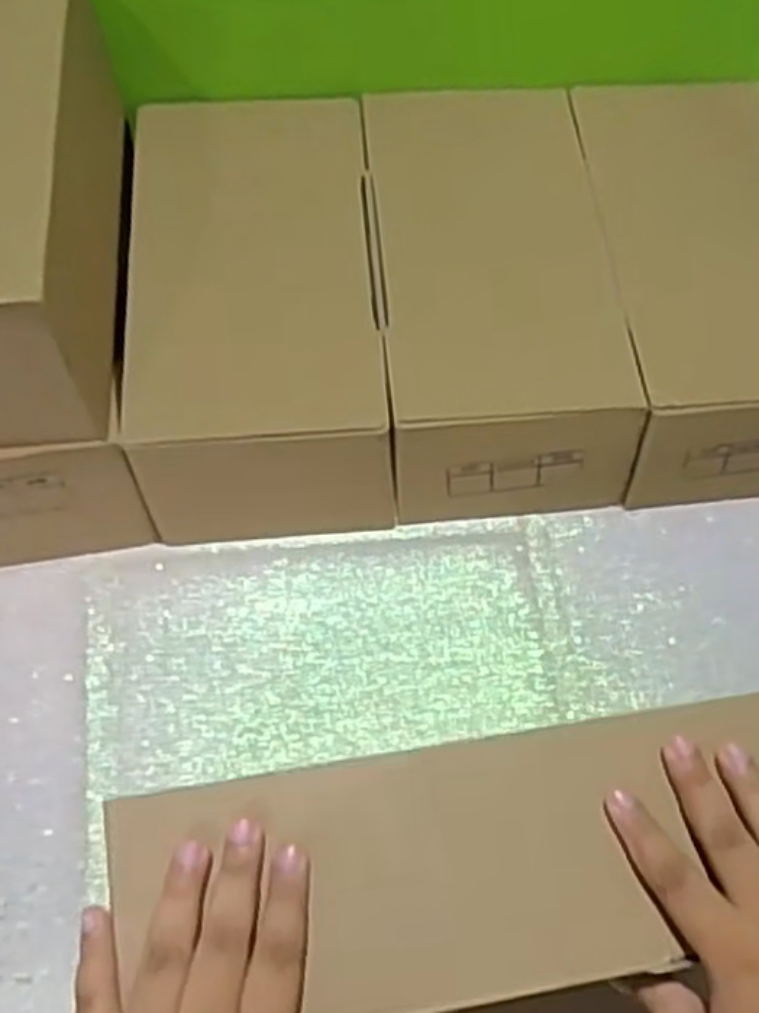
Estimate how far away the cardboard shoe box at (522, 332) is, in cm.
64.7
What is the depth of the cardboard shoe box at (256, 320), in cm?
63.0
